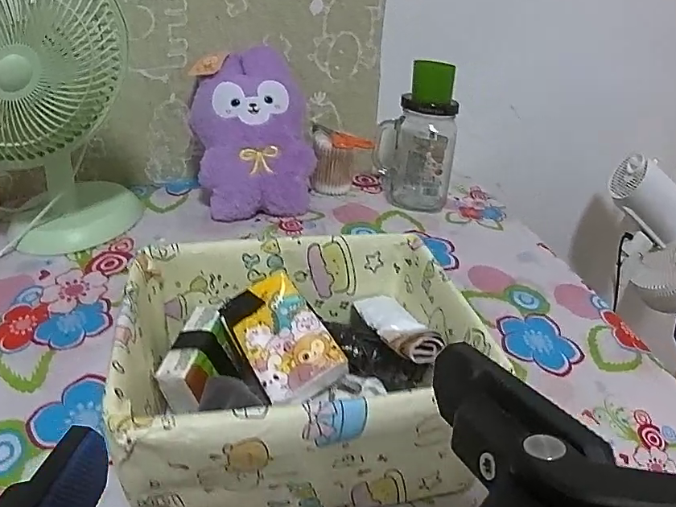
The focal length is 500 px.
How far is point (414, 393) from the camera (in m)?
0.212
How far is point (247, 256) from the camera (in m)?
0.323
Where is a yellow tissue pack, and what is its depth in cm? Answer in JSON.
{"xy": [290, 352], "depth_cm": 28.1}
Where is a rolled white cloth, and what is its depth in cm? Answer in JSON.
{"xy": [402, 327], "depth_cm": 30.1}
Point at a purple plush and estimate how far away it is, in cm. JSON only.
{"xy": [253, 142], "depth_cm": 53.8}
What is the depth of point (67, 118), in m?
0.405
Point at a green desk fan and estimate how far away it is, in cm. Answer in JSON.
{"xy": [24, 94], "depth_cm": 36.5}
